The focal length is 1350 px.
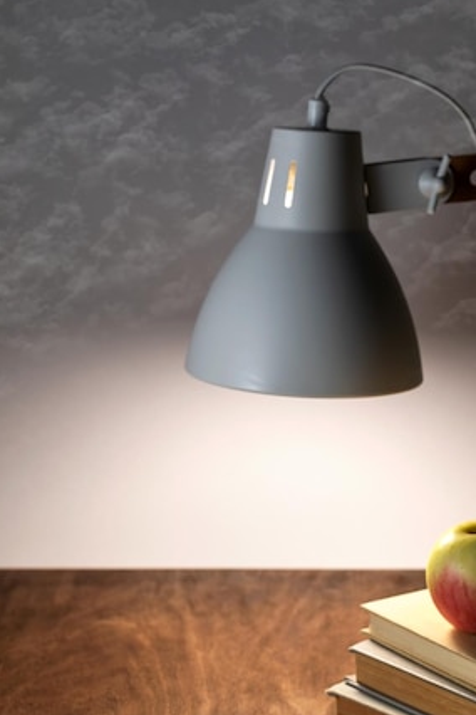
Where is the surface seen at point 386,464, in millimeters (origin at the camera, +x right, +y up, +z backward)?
(196, -141, -1788)

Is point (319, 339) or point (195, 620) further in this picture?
point (195, 620)

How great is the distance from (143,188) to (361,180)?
65 centimetres

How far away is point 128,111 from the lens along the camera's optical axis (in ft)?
5.61

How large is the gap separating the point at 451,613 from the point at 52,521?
2.40 feet

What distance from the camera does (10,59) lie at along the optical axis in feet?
5.55

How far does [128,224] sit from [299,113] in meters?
0.26

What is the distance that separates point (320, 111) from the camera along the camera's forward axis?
1131 mm

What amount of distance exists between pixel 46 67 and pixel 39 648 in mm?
715

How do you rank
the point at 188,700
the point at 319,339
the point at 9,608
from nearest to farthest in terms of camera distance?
the point at 319,339 < the point at 188,700 < the point at 9,608

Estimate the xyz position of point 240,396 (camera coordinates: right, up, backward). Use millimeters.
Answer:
(3, -52, -1784)

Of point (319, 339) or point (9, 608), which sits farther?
point (9, 608)

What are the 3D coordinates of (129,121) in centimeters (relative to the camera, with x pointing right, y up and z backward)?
(-14, 30, -171)

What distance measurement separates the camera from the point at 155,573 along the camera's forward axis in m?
1.70

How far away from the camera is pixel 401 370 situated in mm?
1091

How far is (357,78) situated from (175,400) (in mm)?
470

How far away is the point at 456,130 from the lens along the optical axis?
172 centimetres

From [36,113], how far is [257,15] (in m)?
0.30

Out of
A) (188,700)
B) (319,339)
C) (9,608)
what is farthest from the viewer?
(9,608)

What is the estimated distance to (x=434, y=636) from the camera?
1.20 meters

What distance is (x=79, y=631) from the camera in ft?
4.90

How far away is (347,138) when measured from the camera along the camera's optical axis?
3.64 ft

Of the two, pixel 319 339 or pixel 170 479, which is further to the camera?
pixel 170 479
